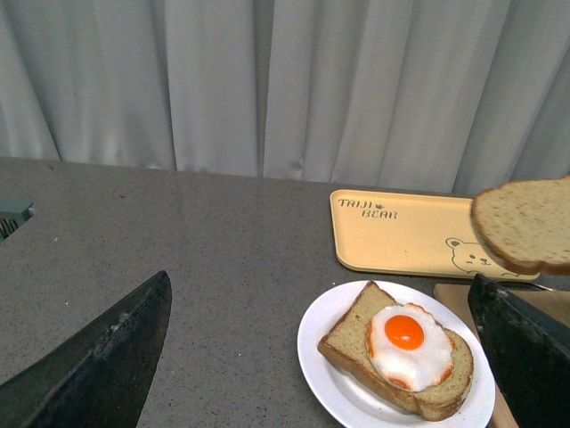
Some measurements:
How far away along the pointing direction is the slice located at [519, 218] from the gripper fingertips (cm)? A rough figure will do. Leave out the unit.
20

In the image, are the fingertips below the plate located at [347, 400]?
no

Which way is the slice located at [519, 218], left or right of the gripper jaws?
right

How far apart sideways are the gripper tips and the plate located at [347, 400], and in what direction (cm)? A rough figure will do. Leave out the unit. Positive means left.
-5

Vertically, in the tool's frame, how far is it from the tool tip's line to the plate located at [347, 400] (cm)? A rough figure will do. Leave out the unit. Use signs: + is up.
-25

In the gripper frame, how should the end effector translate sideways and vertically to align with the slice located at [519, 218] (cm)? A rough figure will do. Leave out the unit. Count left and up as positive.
-21, -9

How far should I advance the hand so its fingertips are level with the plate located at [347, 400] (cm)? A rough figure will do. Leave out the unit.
12

